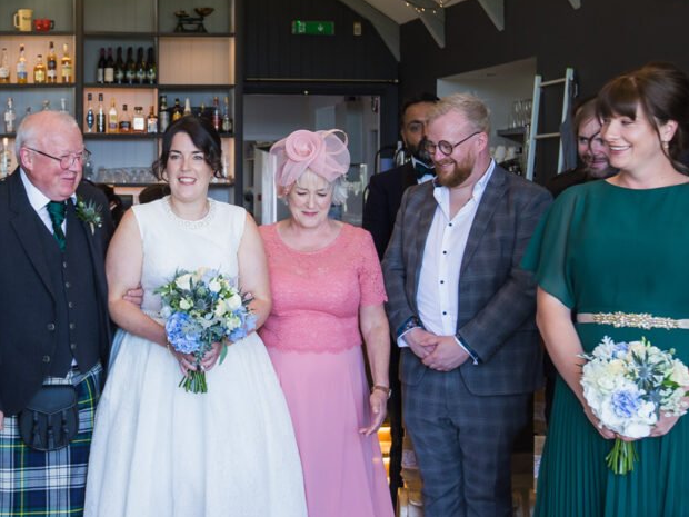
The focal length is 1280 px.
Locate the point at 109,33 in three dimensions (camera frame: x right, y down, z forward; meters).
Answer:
(-2.15, -2.06, 11.52)

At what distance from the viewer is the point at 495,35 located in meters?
11.5

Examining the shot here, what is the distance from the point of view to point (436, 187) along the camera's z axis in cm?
451

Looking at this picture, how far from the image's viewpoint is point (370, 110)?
1407cm

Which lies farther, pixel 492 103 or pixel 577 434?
pixel 492 103

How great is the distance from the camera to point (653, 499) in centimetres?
329

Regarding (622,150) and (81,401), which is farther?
(81,401)

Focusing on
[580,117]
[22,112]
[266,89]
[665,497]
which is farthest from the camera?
[266,89]

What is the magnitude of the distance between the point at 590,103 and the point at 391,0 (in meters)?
8.77

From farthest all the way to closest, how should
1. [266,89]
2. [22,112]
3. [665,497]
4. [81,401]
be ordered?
[266,89]
[22,112]
[81,401]
[665,497]

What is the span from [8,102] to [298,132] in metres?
7.54

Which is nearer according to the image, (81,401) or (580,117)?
(81,401)

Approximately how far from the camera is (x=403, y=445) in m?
5.07

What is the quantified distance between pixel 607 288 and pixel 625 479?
1.54ft

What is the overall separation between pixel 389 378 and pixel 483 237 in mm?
722

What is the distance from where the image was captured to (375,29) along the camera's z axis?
13746mm

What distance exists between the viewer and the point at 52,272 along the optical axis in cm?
394

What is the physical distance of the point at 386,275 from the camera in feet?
15.3

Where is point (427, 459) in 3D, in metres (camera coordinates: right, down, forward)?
(0.27, 0.67, 4.44)

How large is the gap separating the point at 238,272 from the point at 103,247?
458 millimetres

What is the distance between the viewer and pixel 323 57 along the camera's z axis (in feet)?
44.4

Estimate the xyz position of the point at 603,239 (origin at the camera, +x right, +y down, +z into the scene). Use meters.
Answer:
(0.65, -0.05, 3.34)

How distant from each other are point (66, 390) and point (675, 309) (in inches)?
72.1
